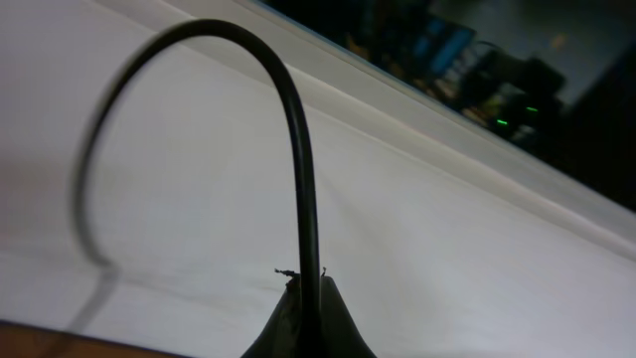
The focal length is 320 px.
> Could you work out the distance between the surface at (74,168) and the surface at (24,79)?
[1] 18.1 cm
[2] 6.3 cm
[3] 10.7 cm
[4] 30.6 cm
2
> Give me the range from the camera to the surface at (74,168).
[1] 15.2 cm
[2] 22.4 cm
2
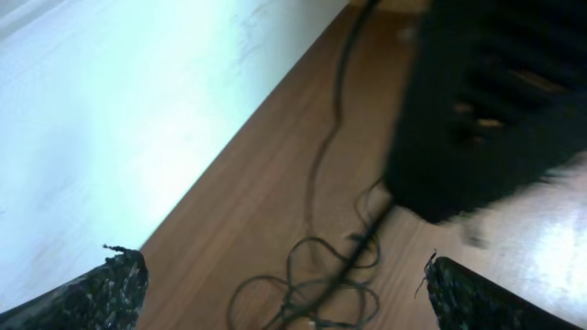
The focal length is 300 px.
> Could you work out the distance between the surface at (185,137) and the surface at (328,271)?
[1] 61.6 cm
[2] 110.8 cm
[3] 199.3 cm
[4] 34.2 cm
4
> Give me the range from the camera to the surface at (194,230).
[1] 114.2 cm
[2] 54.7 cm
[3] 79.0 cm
2
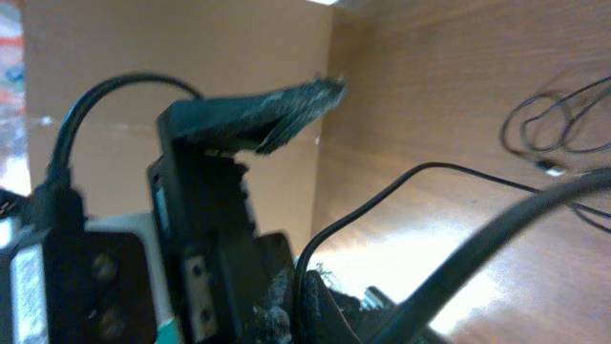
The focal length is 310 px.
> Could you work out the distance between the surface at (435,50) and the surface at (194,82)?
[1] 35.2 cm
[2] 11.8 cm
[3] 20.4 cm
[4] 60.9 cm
4
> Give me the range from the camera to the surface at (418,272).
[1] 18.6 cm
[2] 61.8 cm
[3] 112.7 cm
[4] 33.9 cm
2
